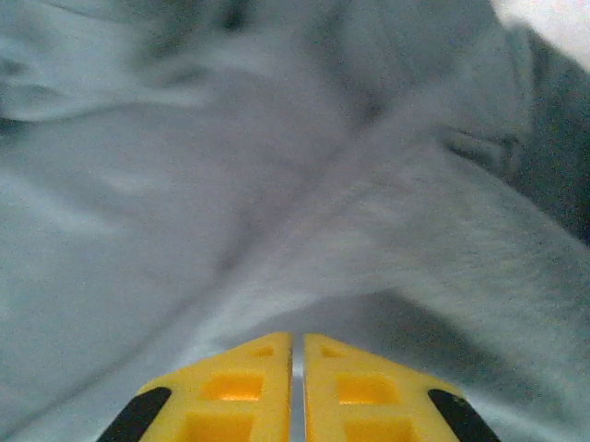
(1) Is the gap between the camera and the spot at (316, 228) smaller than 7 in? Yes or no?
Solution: Yes.
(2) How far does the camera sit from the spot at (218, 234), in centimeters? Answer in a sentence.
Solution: Relative to the camera, the spot at (218, 234) sits at a depth of 15.0 cm.
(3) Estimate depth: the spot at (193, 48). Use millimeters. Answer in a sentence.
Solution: The estimated depth of the spot at (193, 48) from the camera is 138 mm.
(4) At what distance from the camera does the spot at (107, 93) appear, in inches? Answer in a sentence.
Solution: The spot at (107, 93) appears at a camera distance of 6.4 in.
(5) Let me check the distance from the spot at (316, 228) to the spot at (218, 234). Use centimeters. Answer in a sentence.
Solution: The vector from the spot at (316, 228) to the spot at (218, 234) has a length of 4.4 cm.
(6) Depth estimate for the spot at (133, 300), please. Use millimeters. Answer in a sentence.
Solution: The camera sees the spot at (133, 300) at a depth of 183 mm.
